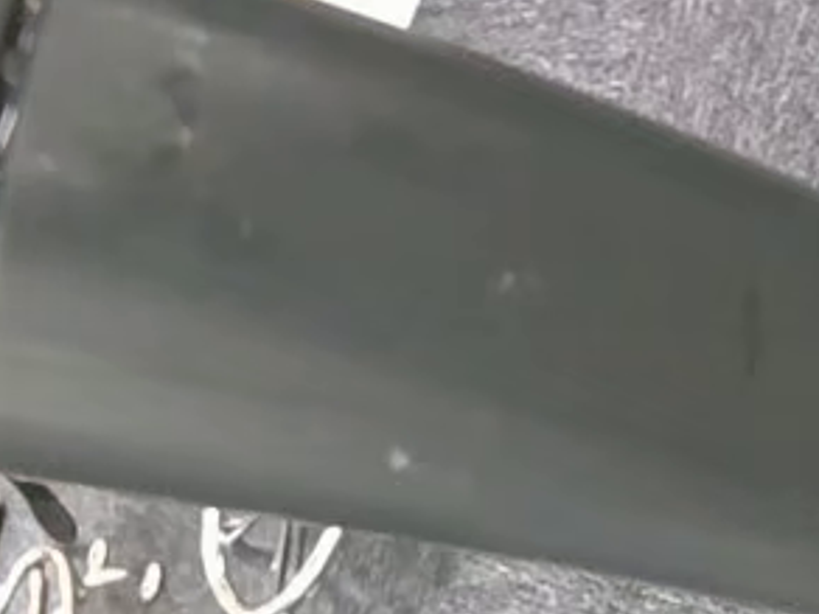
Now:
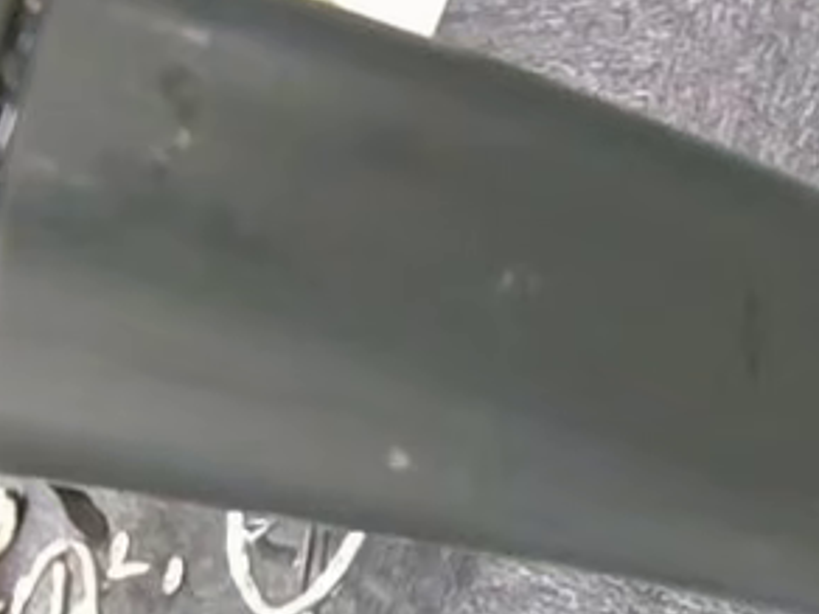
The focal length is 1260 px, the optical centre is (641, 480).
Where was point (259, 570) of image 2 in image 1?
[235, 573]
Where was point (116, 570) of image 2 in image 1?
[93, 577]
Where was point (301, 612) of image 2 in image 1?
out of view
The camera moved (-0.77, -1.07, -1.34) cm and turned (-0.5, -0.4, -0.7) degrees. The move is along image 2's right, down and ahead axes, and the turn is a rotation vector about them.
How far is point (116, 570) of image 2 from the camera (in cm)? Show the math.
Same point in image 1: (93, 577)
Lens distortion: small
Corrected for the turn = (93, 577) rotated by (0.5, 0.4, 0.7) degrees = (103, 559)
Disparity in x = 103 − 116 = -13 px
Pixels from centre = 103 − 641 = -538 px
Depth = (focal length × move right − pixels from centre × move ahead) ÷ disparity = (1260 × (-0.77) − (-538) × (-1.34)) ÷ (-13) = (-970.2 − 720.92) ÷ (-13) = -1691.12 ÷ (-13) = 130.1 cm
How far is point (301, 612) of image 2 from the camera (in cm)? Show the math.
Same point in image 1: out of view, so can't triangulate
Estimated depth ≈ 105.7 cm
